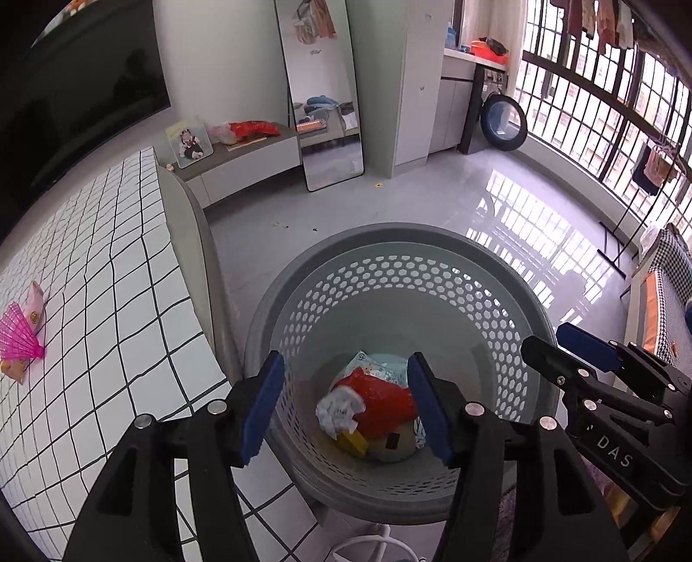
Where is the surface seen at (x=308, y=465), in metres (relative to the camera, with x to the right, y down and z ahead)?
(-0.024, 0.111, 0.140)

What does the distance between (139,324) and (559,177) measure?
10.157ft

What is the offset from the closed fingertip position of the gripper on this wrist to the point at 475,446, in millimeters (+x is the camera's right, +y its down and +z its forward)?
(35, 8, -74)

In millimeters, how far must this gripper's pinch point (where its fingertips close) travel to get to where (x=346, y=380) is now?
229

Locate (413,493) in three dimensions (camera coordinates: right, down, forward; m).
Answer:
(0.050, 0.153, 0.151)

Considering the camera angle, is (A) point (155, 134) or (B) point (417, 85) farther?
(B) point (417, 85)

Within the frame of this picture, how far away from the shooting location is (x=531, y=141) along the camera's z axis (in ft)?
6.100

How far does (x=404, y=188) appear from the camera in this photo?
1.537 meters

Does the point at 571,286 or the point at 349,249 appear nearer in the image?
the point at 349,249

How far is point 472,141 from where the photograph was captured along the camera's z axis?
1801 mm

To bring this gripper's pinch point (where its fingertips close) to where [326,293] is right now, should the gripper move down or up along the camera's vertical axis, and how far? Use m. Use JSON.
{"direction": "up", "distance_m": 0.031}

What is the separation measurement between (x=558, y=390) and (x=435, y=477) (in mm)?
135

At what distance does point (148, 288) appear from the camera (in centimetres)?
18.5

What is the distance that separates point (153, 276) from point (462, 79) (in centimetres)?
213.5

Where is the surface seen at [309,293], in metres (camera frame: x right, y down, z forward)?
(-0.036, 0.004, 0.259)

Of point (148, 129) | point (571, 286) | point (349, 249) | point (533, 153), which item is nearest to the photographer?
point (349, 249)

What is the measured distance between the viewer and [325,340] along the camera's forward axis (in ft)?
1.068

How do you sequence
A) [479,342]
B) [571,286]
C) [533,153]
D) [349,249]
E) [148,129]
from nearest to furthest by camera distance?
[349,249]
[479,342]
[148,129]
[571,286]
[533,153]

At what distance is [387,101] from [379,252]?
4.618 feet

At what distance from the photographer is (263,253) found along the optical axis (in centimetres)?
120.9

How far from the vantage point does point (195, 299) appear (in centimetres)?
18.2

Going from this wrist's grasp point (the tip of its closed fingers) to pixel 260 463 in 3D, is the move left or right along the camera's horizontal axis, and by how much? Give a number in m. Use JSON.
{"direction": "left", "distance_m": 0.049}

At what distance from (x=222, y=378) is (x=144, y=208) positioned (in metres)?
0.271

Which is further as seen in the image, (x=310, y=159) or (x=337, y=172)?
(x=337, y=172)

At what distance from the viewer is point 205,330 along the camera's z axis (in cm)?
16.6

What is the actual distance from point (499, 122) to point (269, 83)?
73.34 inches

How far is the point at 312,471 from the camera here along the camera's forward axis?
13.6cm
